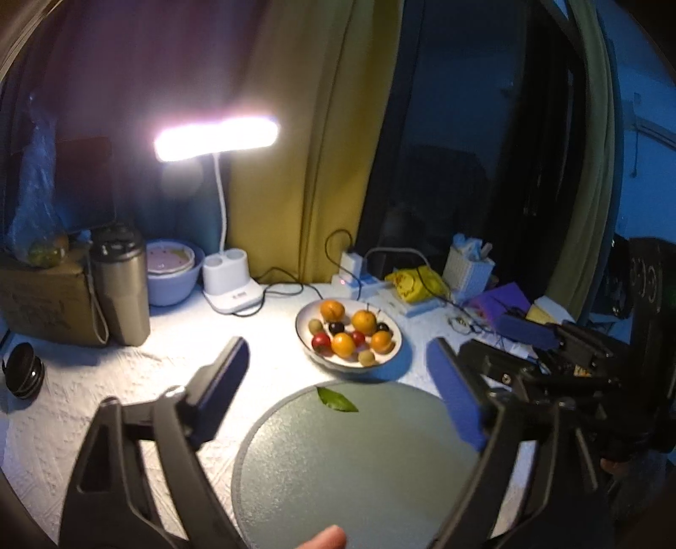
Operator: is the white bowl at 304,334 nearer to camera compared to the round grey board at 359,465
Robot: No.
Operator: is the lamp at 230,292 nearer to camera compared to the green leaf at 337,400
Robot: No.
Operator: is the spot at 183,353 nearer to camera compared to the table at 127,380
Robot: No.
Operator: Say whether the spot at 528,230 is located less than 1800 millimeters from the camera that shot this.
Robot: Yes.
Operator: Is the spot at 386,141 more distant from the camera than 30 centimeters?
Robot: Yes.
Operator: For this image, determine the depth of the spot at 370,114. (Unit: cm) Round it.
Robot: 39 centimeters.
